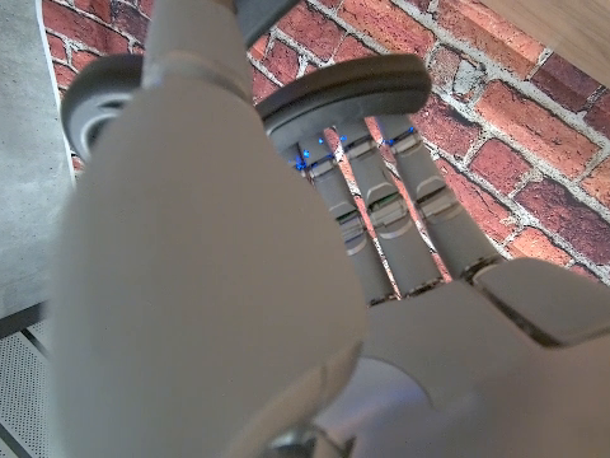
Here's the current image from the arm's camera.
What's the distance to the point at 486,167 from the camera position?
~44.9 cm
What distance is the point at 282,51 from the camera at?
~55.7 cm
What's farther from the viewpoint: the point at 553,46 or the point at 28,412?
The point at 28,412
